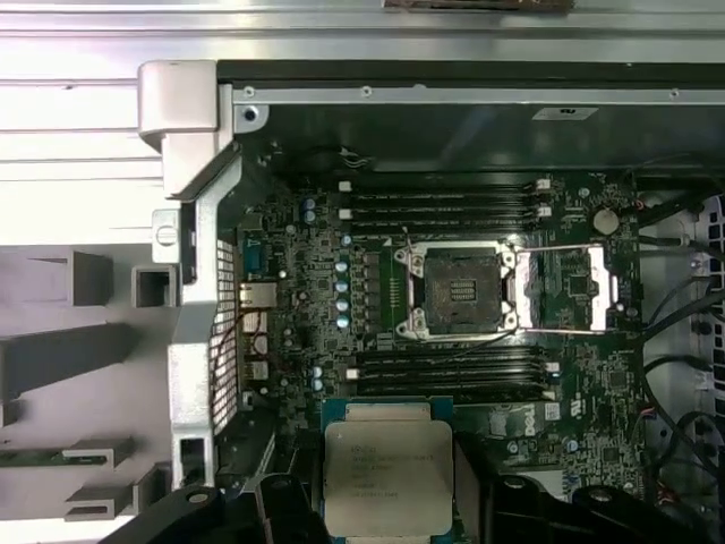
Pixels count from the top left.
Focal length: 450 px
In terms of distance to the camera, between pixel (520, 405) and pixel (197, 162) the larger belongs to pixel (520, 405).
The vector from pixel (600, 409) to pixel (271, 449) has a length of 25.1 cm.
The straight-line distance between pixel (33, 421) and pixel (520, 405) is 37.2 cm.
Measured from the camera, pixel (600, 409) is 34.6 cm away.
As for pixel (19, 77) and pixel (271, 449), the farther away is pixel (19, 77).
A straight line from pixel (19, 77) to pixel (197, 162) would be 27.9 cm long.
